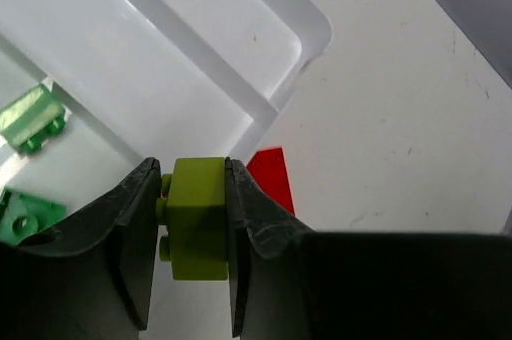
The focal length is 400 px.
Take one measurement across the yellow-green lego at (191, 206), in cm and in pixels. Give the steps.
Physical span ≈ 4.1 cm
Edge pixels: (190, 158), (193, 279)
Apparent span = √((193 − 190)² + (279 − 158)²) = 121 px
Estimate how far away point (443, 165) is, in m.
0.352
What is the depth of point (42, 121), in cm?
19.9
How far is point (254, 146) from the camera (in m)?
0.266
